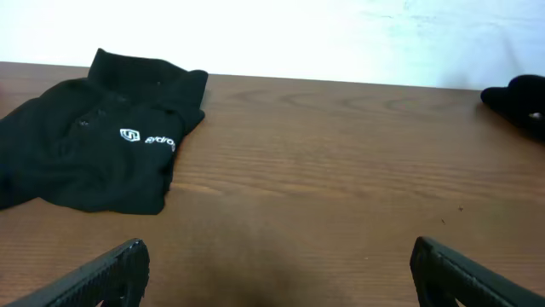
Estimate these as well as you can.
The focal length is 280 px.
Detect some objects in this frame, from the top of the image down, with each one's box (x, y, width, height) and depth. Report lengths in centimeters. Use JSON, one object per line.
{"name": "black cloth", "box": [0, 49, 208, 165], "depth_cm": 32.5}
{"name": "black cloth", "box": [481, 75, 64, 64], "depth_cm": 50.3}

